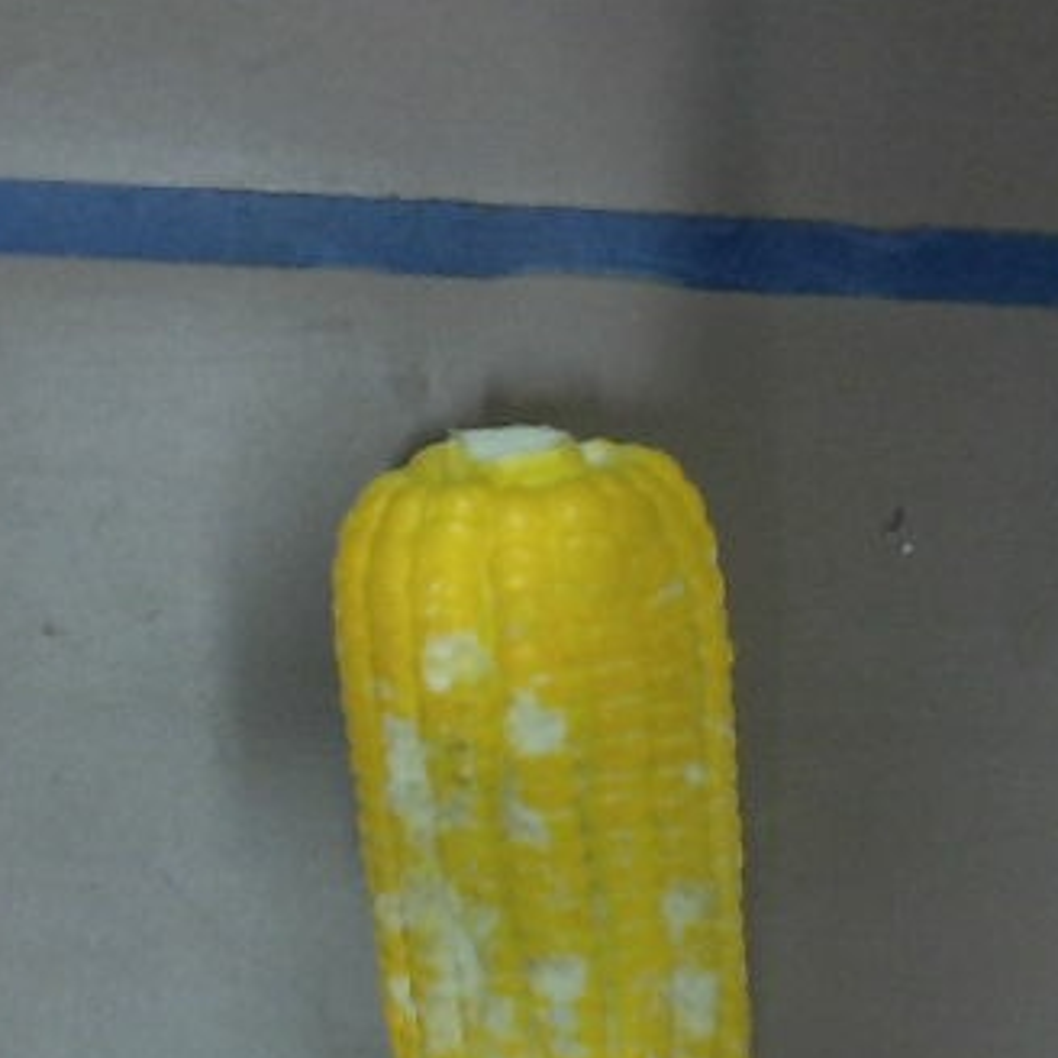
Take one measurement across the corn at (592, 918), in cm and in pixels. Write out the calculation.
True span ≈ 4.6 cm
Endpoints: (377, 929), (741, 911)
Span in the image = √((741 - 377)² + (929 - 911)²) = 364 px
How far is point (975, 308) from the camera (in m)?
0.207
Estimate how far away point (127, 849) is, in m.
0.224
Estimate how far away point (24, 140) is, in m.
0.199
